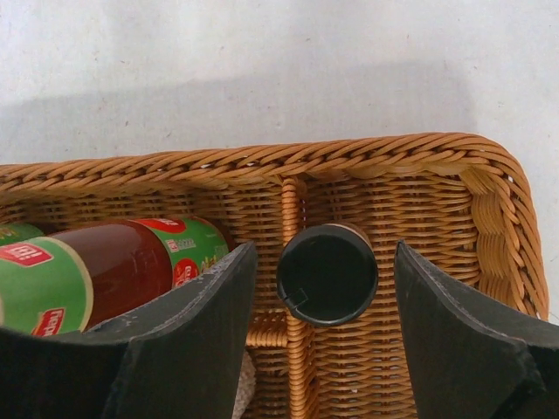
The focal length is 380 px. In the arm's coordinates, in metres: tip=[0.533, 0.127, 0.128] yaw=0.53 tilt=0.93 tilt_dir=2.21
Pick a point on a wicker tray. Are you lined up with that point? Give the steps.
Wicker tray: at (429, 189)
Spot straight below the gripper: (324, 252)
Offset right in the image ~ 0.053 m
Offset up in the image ~ 0.031 m
Image right, in the arm's axes = (cos(yaw), sin(yaw)) = (cos(0.53), sin(0.53)) = (0.863, 0.506)
Image up, in the arm's axes = (-sin(yaw), cos(yaw)) = (-0.506, 0.863)
Move = offset right * image right + offset up * image up = 0.053 * (0.863, 0.506) + 0.031 * (-0.506, 0.863) = (0.030, 0.054) m
New position = tip + move = (0.533, 0.127) + (0.030, 0.054) = (0.563, 0.181) m
Length of the move = sqrt(0.030**2 + 0.054**2) = 0.062 m
Lined up (within 0.02 m)? 0.062 >= 0.02, so no
